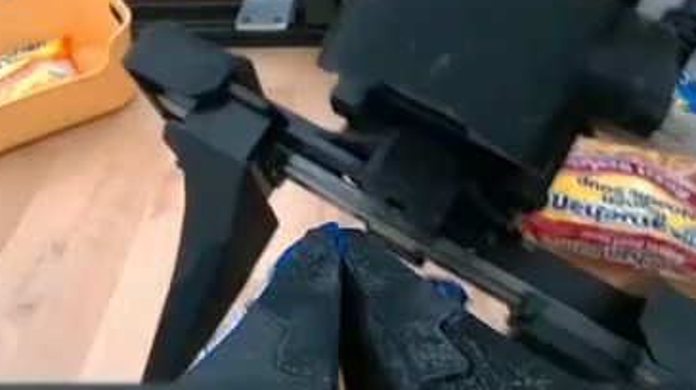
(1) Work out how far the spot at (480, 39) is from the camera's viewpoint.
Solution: 4.4in
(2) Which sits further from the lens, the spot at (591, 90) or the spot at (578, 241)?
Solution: the spot at (578, 241)
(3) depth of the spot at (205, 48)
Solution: 6.5in
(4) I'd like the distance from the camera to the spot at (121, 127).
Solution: 20.1in
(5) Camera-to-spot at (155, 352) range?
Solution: 6.4in
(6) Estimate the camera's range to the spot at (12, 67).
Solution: 20.5in
